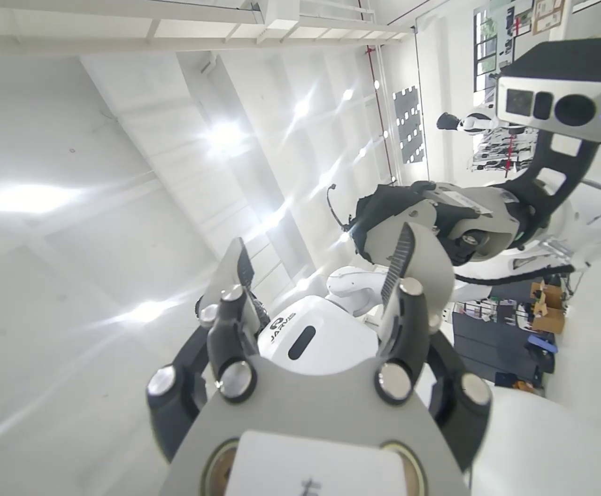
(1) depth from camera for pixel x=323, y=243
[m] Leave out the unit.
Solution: 4.790
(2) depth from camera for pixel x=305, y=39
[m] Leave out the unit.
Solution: 3.358
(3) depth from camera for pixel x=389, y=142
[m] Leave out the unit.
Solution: 6.260
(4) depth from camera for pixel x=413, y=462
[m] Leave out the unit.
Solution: 0.049
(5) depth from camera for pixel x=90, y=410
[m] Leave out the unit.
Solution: 2.090
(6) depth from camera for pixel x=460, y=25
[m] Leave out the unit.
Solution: 4.378
